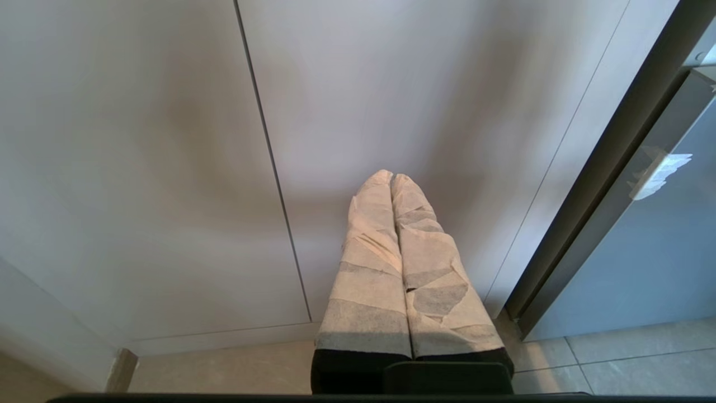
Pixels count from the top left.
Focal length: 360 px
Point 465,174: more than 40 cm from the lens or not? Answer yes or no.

Yes.

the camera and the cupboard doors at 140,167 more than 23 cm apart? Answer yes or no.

Yes.

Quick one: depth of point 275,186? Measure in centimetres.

~57.6 cm.

